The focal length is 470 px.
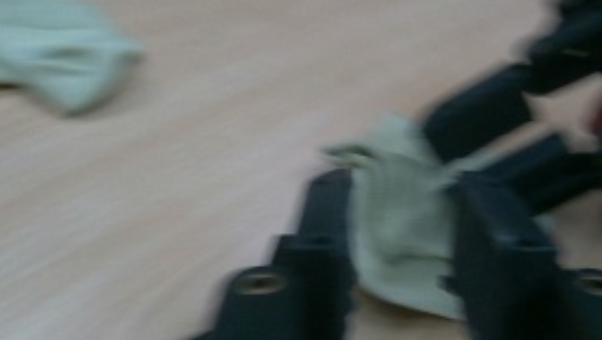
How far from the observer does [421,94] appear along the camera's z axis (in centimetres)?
25.3

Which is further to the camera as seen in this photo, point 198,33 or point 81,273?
point 198,33

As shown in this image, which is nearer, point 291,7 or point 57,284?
point 57,284

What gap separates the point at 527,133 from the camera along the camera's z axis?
23.6cm

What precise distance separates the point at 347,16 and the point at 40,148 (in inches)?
7.56

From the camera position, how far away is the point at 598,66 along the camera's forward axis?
15.0cm

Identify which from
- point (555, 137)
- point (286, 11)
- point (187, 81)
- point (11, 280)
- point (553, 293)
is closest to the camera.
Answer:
point (553, 293)

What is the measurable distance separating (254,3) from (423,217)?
19.2 cm

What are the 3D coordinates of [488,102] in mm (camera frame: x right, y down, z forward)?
(62, -22, 151)

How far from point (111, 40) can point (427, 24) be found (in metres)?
0.192

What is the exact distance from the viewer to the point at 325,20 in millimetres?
298

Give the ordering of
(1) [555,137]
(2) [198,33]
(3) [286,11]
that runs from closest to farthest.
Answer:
(1) [555,137], (2) [198,33], (3) [286,11]

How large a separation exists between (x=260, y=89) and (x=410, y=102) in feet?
0.255

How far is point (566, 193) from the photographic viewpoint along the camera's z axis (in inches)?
4.83

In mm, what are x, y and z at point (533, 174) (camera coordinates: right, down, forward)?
(61, 1, 117)

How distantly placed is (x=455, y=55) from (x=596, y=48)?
143 millimetres

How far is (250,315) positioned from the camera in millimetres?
65

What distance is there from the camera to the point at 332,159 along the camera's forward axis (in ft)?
0.674

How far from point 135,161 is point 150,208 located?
2.7cm

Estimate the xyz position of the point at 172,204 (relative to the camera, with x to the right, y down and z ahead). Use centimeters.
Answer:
(-4.8, 1.3, 18.6)

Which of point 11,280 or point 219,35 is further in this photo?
point 219,35

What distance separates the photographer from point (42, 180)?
0.620 feet

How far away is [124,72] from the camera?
0.240m
